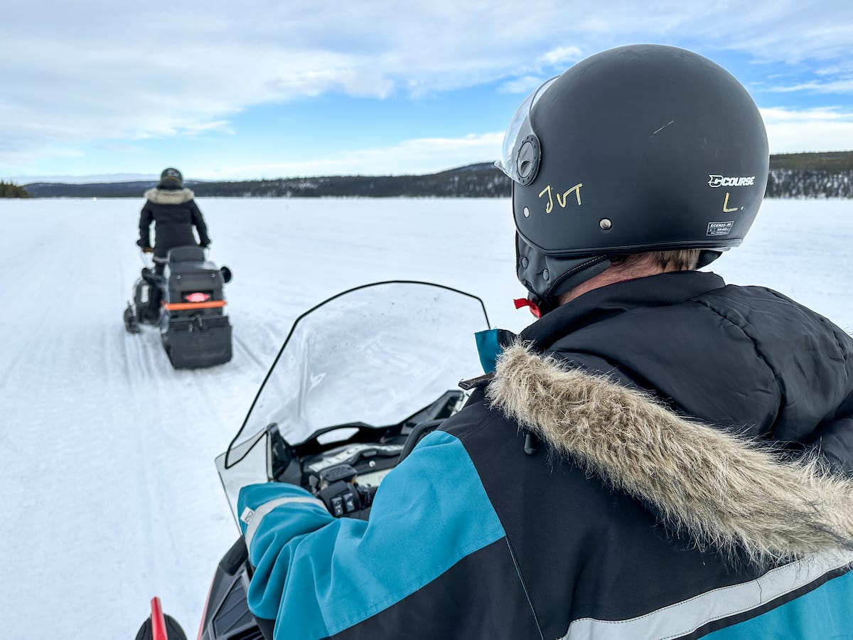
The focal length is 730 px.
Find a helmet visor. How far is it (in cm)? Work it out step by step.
Location: (522, 141)
Edge pixels: (513, 180), (546, 80)
Apparent size = sqrt((546 - 513)**2 + (180 - 80)**2) = 105 px
Physical size ~ 12.3 cm
Distance from the camera = focal length * physical size / apparent size = 730 * 12.3 / 105 = 85.5 cm
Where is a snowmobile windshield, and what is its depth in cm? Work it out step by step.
Location: (357, 368)
Edge pixels: (217, 458), (475, 297)
Apparent size = sqrt((475 - 217)**2 + (458 - 297)**2) = 304 px
Physical size ~ 48.6 cm
Distance from the camera = focal length * physical size / apparent size = 730 * 48.6 / 304 = 116.7 cm
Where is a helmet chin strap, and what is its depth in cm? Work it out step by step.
Location: (553, 273)
Edge pixels: (516, 272), (604, 270)
Apparent size = sqrt((604 - 516)**2 + (272 - 270)**2) = 88 px
Physical size ~ 9.5 cm
Distance from the camera = focal length * physical size / apparent size = 730 * 9.5 / 88 = 78.8 cm
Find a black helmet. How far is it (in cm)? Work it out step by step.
Location: (632, 165)
Edge pixels: (517, 218), (755, 106)
Apparent size = sqrt((755 - 517)**2 + (218 - 106)**2) = 263 px
Physical size ~ 27.2 cm
Distance from the camera = focal length * physical size / apparent size = 730 * 27.2 / 263 = 75.5 cm
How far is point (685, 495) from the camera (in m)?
0.557
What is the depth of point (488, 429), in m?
0.600
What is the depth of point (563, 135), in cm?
77.5
